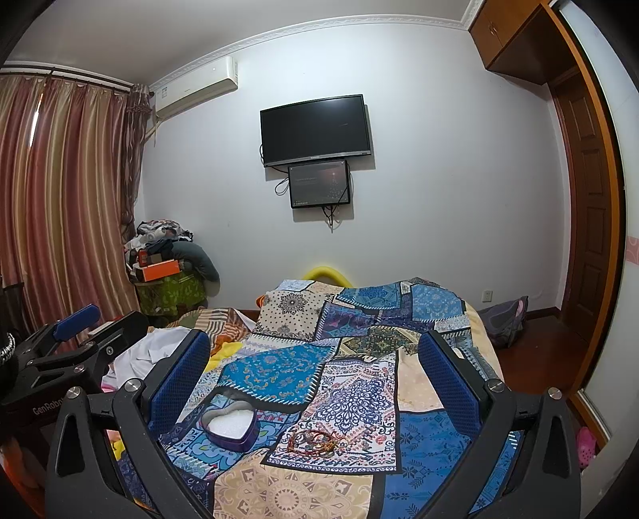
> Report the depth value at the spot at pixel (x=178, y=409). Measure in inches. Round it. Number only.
3
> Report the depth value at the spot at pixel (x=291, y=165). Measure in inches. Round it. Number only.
61
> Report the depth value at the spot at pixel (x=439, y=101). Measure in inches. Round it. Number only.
50
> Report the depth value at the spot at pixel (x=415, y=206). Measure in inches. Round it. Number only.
59
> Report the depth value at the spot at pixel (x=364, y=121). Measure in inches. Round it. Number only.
54
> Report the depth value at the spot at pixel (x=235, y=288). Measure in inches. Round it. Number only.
76
